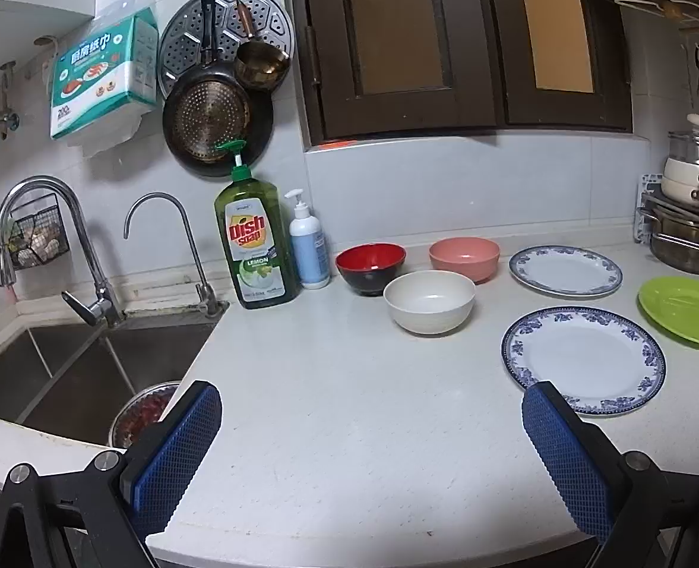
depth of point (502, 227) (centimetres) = 68.4
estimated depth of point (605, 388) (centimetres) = 32.2
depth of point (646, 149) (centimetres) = 57.7
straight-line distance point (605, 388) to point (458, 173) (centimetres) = 46.7
